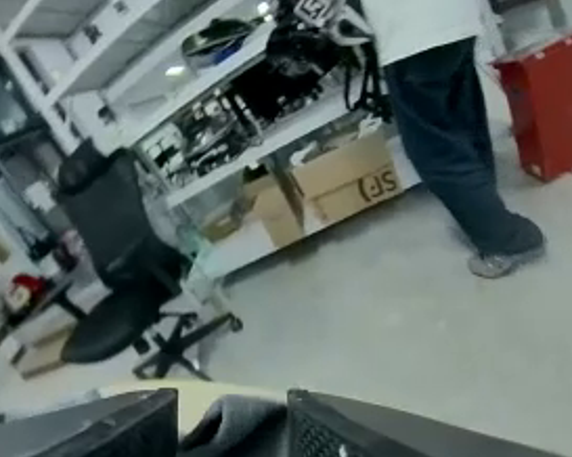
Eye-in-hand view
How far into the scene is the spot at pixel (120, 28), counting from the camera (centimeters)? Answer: 109.8 cm
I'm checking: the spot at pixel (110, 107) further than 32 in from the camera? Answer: Yes
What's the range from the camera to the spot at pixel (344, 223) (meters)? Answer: 1.726 m
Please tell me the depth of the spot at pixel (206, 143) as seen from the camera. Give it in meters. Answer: 1.396 m
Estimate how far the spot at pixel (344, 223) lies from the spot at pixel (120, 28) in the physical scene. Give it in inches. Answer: 56.5 in
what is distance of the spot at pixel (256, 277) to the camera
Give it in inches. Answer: 67.4 in
